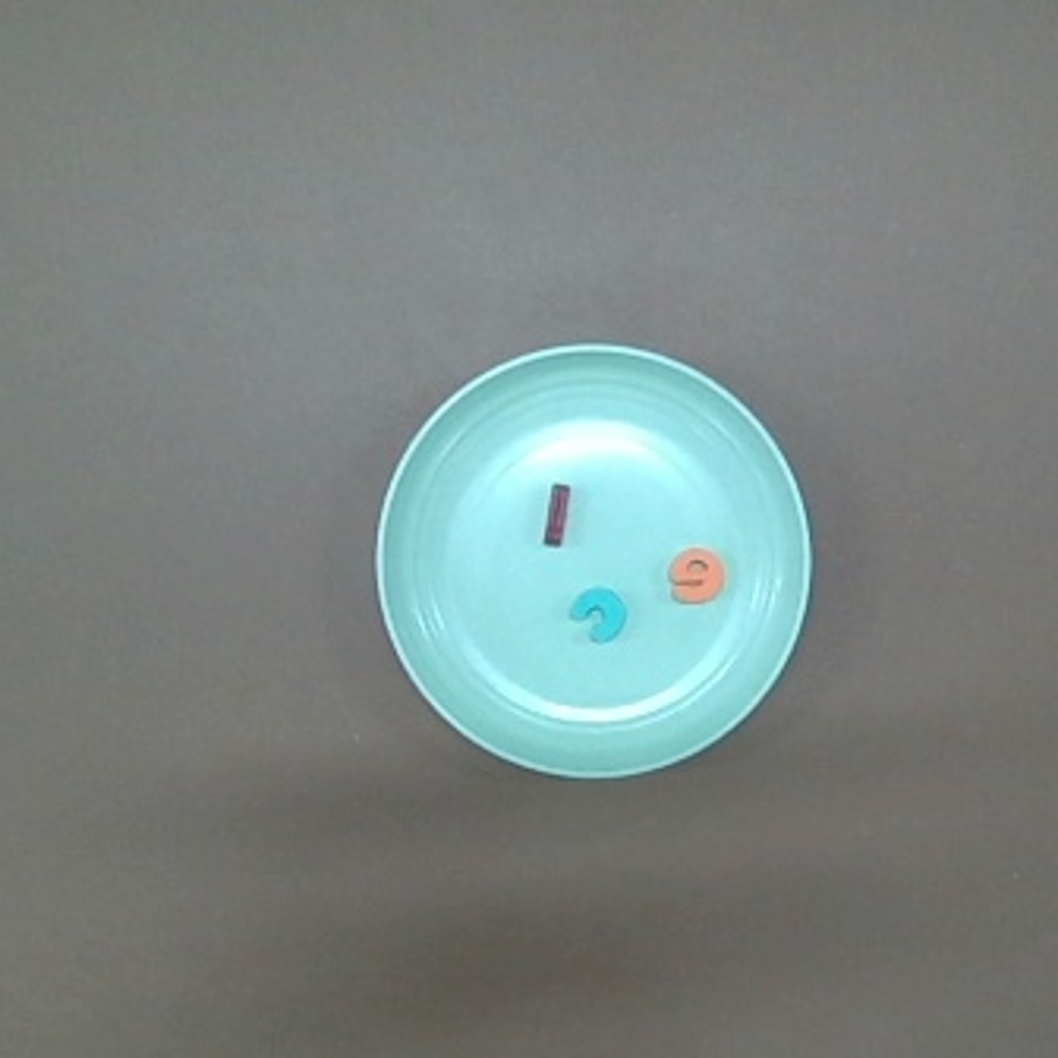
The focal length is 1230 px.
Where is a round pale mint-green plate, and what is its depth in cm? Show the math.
Position in the image: (669, 467)
Endpoints: (595, 344), (595, 776)
Size in the image = 776 − 344 = 432 px
True size ≈ 19.7 cm
Depth = focal length × true size / size in the image = 1230 × 19.7 / 432 = 56.1 cm
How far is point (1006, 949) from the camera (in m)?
0.627
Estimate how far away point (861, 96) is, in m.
0.552
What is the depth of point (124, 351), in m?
0.554
